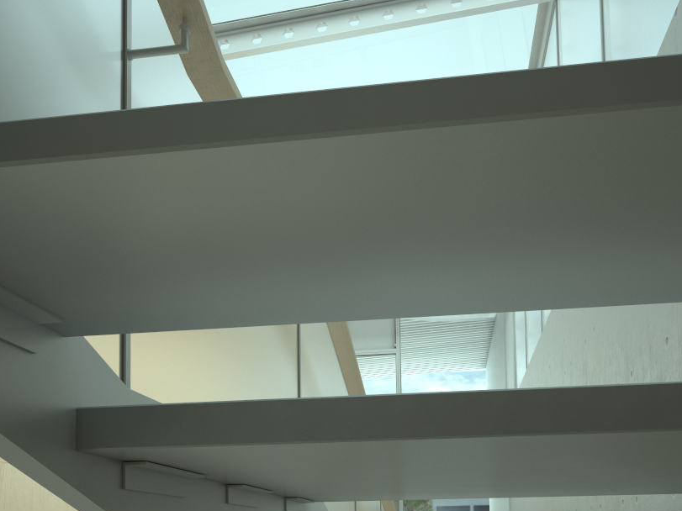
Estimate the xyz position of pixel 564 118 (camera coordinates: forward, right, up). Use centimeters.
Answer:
(60, 17, 10)

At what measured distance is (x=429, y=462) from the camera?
1.34m

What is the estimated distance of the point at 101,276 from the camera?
0.90 metres

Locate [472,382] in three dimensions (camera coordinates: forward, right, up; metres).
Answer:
(12.77, 2.35, -2.18)

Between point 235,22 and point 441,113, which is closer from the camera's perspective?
point 441,113

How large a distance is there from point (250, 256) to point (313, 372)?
2379mm

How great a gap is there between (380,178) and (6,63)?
2.37 feet

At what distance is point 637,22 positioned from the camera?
4.11m

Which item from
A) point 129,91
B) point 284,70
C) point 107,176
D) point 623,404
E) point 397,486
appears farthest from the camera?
point 284,70

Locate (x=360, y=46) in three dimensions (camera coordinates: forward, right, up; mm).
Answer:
(7928, 196, 1905)

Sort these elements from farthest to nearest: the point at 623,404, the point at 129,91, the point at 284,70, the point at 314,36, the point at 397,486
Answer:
the point at 284,70, the point at 314,36, the point at 397,486, the point at 129,91, the point at 623,404

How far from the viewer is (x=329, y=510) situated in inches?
129

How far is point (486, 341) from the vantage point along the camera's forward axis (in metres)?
13.0

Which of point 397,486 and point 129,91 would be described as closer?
point 129,91

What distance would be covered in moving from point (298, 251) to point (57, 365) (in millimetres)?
495

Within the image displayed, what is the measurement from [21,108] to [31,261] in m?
0.40

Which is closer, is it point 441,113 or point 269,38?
point 441,113

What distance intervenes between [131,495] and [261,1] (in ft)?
21.3

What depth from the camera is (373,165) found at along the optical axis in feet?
2.19

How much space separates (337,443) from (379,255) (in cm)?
35

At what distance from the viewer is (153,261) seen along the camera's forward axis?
86 cm

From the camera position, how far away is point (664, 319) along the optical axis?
3158 mm

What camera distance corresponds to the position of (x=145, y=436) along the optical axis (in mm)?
1095
